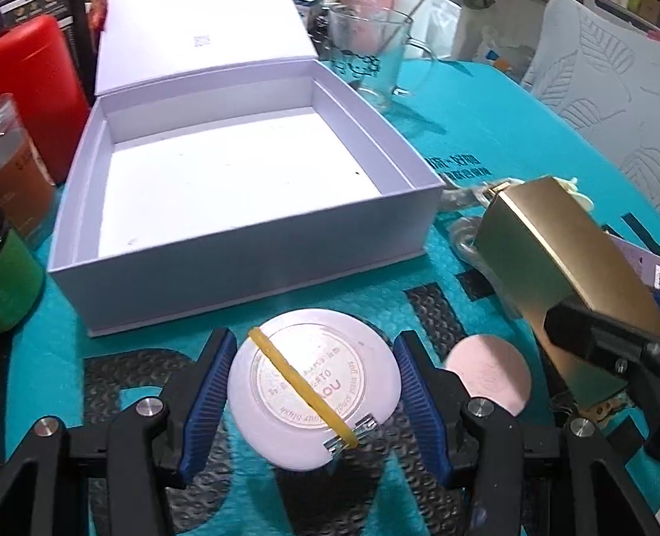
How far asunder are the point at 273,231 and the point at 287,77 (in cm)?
22.7

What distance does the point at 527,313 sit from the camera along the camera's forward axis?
141mm

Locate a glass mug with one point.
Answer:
(372, 55)

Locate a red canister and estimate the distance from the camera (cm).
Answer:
[35, 91], 19.5 cm

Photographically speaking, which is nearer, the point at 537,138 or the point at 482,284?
the point at 482,284

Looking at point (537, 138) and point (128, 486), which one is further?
point (537, 138)

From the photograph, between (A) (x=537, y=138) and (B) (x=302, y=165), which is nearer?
(B) (x=302, y=165)

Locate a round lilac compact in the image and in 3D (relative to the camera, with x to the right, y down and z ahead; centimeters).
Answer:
(318, 384), at (-0.3, 3.5, 10.5)

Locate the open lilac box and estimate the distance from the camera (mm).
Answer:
[248, 251], 176 mm

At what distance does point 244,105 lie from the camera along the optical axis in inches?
12.88

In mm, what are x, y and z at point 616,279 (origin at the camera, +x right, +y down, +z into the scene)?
(124, 8, 121)

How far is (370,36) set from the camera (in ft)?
0.944

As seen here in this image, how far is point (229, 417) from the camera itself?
0.535ft

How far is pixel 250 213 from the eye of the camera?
250mm

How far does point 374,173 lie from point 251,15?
0.764 feet

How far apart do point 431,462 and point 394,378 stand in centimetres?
3.6

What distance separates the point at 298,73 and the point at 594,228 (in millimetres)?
300

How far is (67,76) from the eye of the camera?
0.728ft

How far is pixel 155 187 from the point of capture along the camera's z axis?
0.260m

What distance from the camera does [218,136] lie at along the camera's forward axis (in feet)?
1.018

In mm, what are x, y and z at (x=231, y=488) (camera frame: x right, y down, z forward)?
(-43, 102, 140)

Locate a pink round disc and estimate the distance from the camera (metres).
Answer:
(488, 372), 0.165 metres
